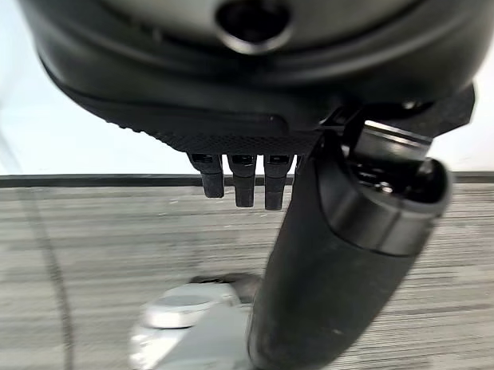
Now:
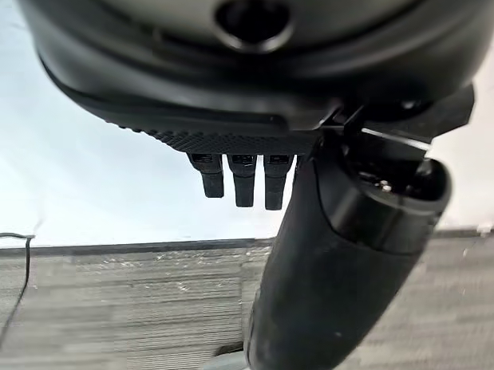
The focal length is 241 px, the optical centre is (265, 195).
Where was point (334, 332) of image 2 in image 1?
on the gripper
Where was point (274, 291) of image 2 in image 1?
on the gripper
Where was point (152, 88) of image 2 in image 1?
on the gripper
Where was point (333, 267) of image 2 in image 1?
on the gripper
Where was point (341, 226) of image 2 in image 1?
on the gripper
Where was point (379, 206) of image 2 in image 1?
on the gripper
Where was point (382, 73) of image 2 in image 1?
on the gripper
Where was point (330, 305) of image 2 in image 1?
on the gripper
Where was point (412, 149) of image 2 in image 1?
on the gripper
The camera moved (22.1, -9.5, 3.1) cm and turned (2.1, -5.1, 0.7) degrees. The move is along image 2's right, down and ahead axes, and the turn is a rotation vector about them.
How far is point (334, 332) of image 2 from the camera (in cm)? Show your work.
Same point in image 1: it moves with the camera, so can't triangulate
Depth by eye ~ 7.7 cm
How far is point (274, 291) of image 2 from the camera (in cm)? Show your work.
Same point in image 1: it moves with the camera, so can't triangulate
Depth by eye ~ 8.1 cm
